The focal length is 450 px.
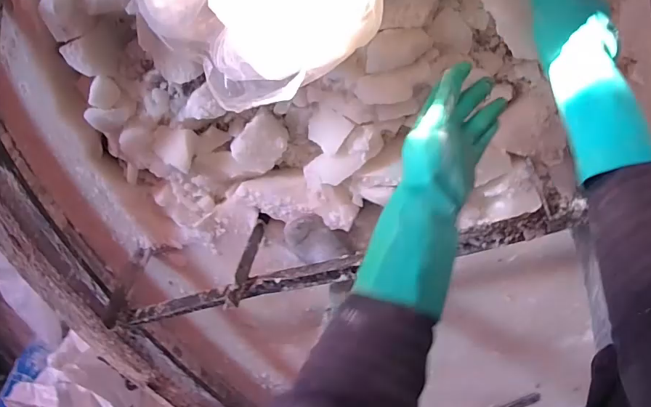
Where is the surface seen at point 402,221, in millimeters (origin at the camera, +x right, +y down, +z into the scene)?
(72, 17, 415)

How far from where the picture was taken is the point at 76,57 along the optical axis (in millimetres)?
708

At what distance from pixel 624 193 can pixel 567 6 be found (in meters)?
0.228

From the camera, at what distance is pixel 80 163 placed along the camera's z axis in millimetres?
873

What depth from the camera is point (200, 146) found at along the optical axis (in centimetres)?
80.8

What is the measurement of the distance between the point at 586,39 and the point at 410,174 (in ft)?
0.723

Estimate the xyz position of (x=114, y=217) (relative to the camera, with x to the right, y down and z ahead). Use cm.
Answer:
(-49.8, 3.7, 96.5)

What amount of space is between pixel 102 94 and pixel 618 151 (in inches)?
33.13

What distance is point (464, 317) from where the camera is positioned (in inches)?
38.07

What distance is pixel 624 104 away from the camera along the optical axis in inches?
12.57

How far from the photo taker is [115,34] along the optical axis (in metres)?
0.757

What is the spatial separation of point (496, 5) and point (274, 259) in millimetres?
637

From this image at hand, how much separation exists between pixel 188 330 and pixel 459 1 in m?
1.083

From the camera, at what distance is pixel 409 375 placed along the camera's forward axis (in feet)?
1.201

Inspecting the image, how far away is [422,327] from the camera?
38.7 centimetres

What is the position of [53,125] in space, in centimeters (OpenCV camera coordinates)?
(-60.8, -15.3, 83.8)

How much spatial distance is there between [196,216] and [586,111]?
2.456 ft

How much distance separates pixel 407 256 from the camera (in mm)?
400
